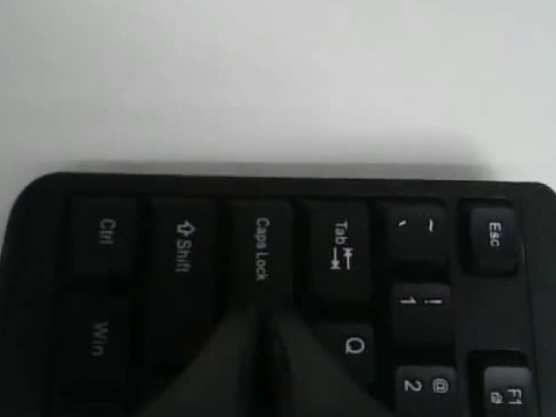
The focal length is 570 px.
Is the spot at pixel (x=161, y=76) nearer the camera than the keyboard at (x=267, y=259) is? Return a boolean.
False
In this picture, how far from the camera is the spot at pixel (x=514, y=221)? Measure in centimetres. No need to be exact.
15 centimeters.
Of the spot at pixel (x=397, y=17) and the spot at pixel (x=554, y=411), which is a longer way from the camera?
The spot at pixel (x=397, y=17).
